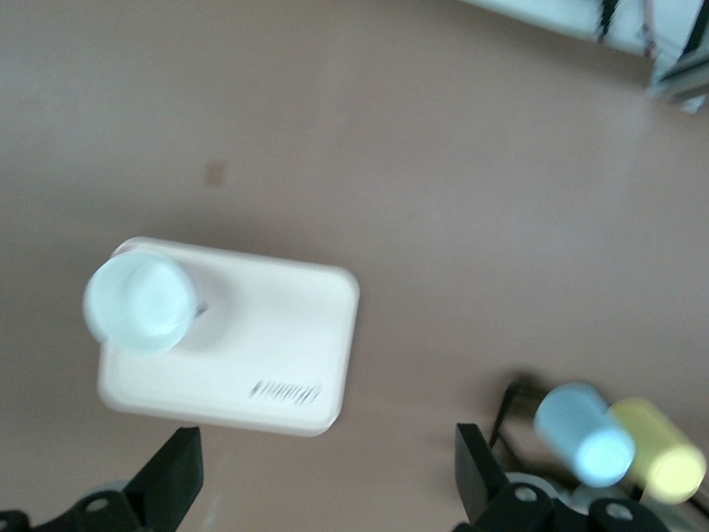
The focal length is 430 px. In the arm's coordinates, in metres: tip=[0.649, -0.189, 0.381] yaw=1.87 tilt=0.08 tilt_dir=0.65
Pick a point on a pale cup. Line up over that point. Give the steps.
Pale cup: at (142, 302)
Where the gripper would land: (341, 270)
Error right in the picture ≈ -0.248 m
Error up in the picture ≈ -0.031 m
Picture right, in the arm's axes = (cos(yaw), sin(yaw)) = (cos(1.87), sin(1.87)) = (-0.295, 0.956)
Picture up, in the arm's axes = (-sin(yaw), cos(yaw)) = (-0.956, -0.295)
Move = error right × picture right + error up × picture up = -0.248 × (-0.295, 0.956) + (-0.031) × (-0.956, -0.295) = (0.103, -0.228) m
Goal = tip + move = (0.649, -0.189) + (0.103, -0.228) = (0.752, -0.417) m
Distance to move = √(0.103² + (-0.228)²) = 0.250 m
Already lined up (within 0.02 m)? 0.250 ≥ 0.02, so no
